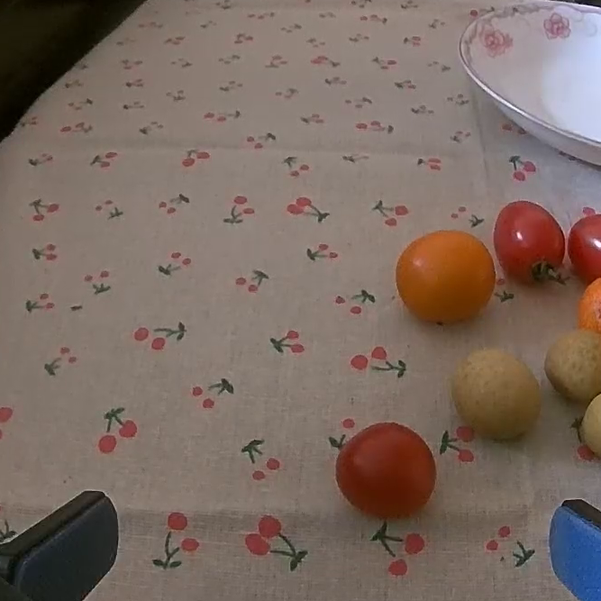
Width-wise, the red tomato at (383, 466) comes in at 1.2 in.
